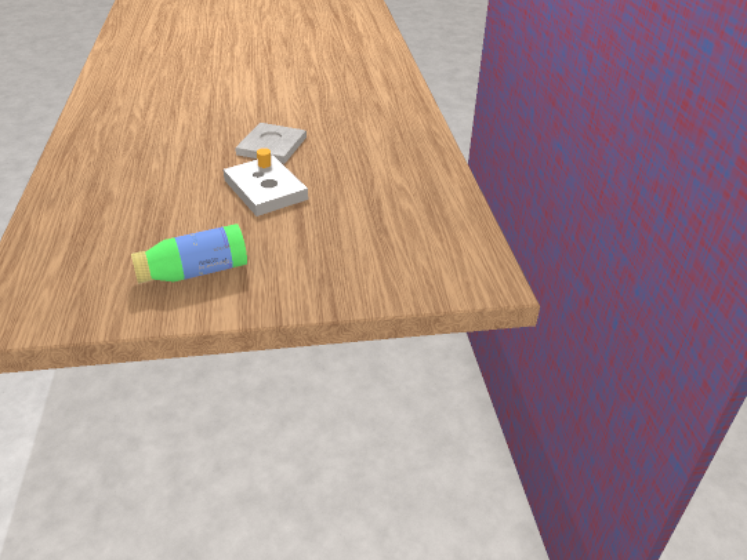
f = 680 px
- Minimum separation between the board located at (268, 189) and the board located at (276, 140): 0.008 m
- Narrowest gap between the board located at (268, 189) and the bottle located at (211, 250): 0.061 m
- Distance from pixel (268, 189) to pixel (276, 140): 0.134 m
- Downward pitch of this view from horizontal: 41°
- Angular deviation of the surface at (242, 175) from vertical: 89°
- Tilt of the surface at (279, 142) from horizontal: 7°
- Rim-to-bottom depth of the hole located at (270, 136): 0.004 m
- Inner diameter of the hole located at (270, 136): 0.028 m
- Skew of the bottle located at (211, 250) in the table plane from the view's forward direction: 65°
